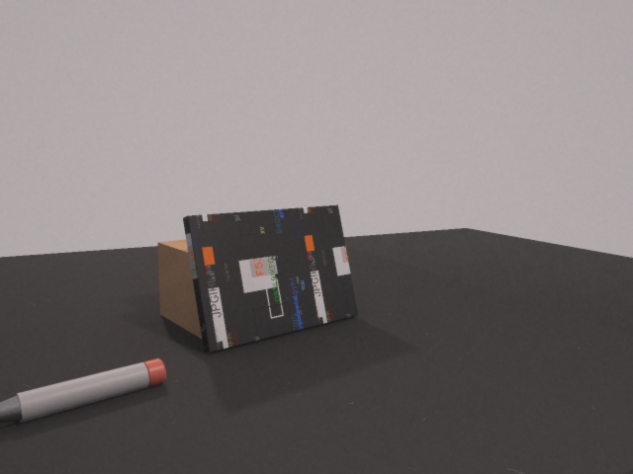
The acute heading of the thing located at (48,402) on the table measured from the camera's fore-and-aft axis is 50 degrees.
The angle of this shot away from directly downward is 81 degrees.
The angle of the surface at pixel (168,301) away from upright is 0 degrees.
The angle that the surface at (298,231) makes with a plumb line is 17 degrees.
